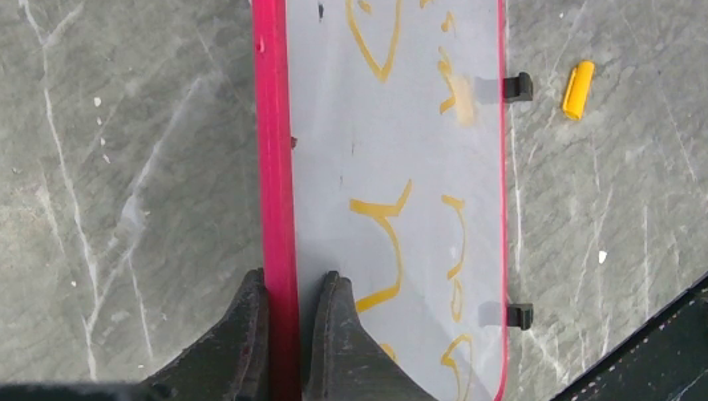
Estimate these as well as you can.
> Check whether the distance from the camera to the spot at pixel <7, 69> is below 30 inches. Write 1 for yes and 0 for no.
1
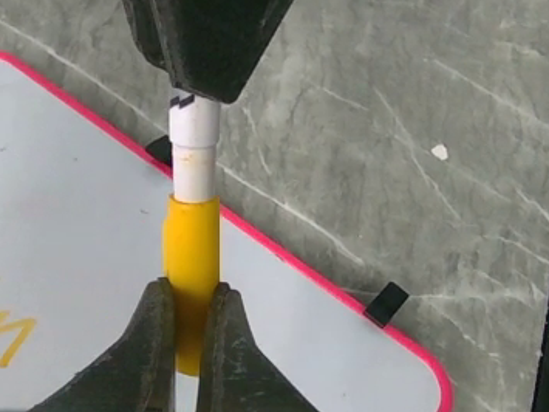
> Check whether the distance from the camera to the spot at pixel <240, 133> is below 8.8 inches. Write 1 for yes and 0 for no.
0
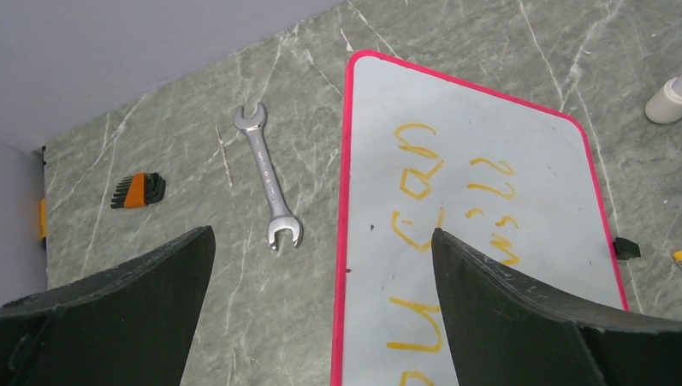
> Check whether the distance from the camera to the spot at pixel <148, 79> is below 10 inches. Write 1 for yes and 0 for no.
0
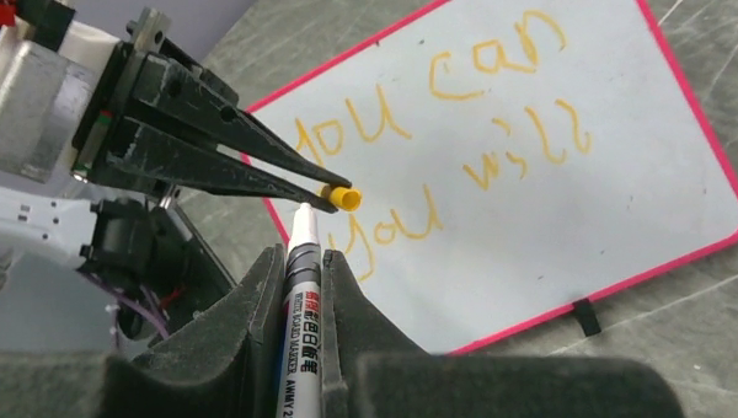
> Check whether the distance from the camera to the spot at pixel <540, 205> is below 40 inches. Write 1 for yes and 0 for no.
1
